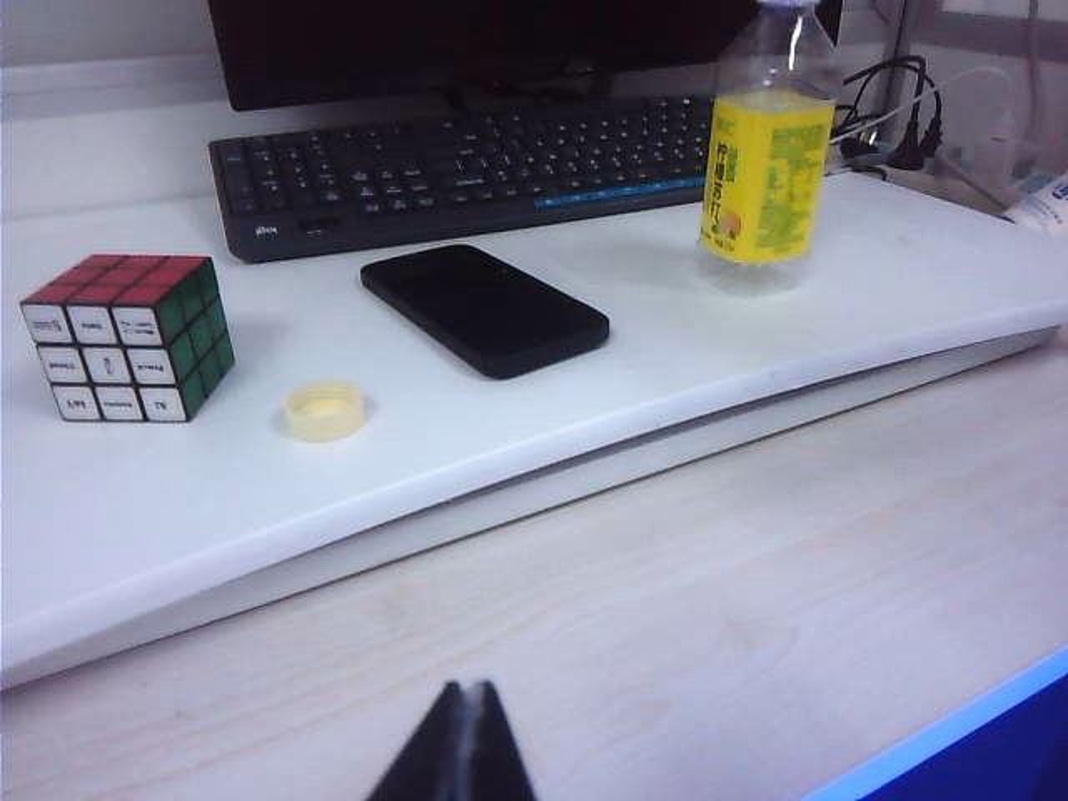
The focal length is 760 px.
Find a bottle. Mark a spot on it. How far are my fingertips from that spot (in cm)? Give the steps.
Where the fingertips would meet: at (474, 706), depth ~ 9.5 cm
Bottle: at (776, 74), depth ~ 39.6 cm
Ahead = object depth - fingertip depth = 39.6 - 9.5 = 30.1 cm
Right of the fingertips ~ 12.8 cm
Down from the fingertips ~ -20.9 cm
Straight-line distance = sqrt(ahead**2 + right**2 + down**2) = sqrt(30.1**2 + 12.8**2 + (-20.9)**2) = 38.8 cm
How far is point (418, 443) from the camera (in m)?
0.329
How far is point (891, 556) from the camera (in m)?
0.349
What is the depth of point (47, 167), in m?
0.584
